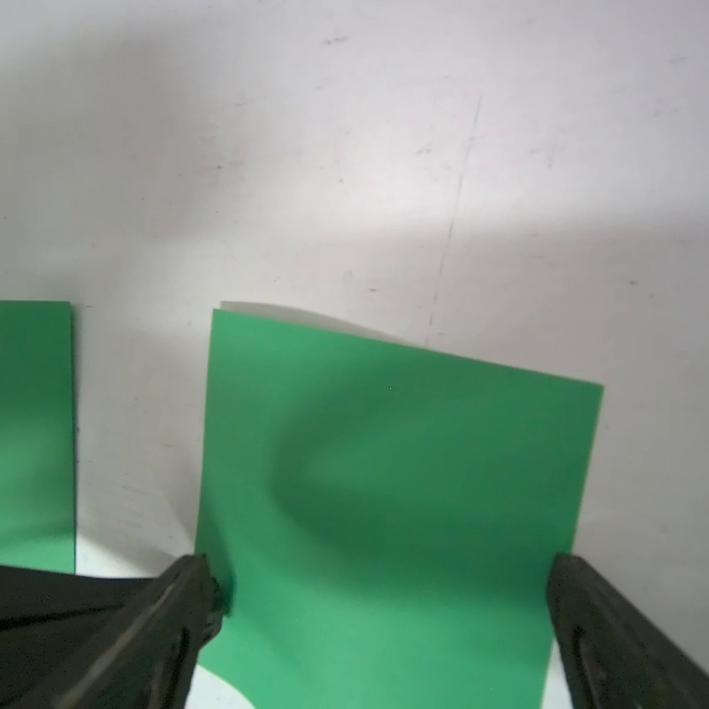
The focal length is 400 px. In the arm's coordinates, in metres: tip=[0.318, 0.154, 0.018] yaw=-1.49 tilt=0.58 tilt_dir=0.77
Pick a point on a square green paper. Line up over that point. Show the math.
Square green paper: at (396, 466)
Spot straight below the gripper: (399, 542)
Error right in the image ≈ -0.001 m
Error up in the image ≈ 0.020 m
Image right, in the arm's axes = (cos(yaw), sin(yaw)) = (cos(-1.49), sin(-1.49)) = (0.081, -0.997)
Image up, in the arm's axes = (-sin(yaw), cos(yaw)) = (0.997, 0.081)
Move = error right × image right + error up × image up = -0.001 × (0.081, -0.997) + 0.020 × (0.997, 0.081) = (0.020, 0.003) m
Goal = tip + move = (0.318, 0.154) + (0.020, 0.003) = (0.338, 0.157) m
Distance to move = √(0.020² + 0.003²) = 0.02022 m
Lined up before moving (within 0.02 m)? 0.02022 ≥ 0.02, so no
